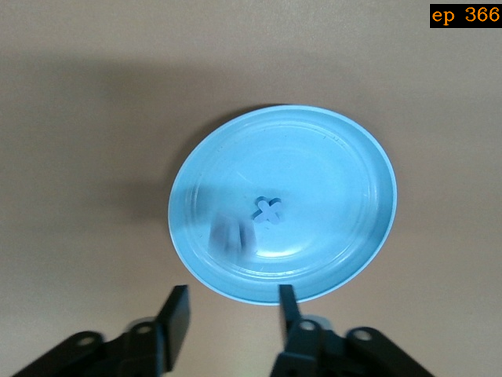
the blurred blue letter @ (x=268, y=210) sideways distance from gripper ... right by 2.6 cm
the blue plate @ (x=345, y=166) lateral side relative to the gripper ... right
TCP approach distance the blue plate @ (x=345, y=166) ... 10.6 cm
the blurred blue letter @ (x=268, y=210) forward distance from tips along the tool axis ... 11.0 cm
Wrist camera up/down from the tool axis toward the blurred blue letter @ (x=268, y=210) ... up
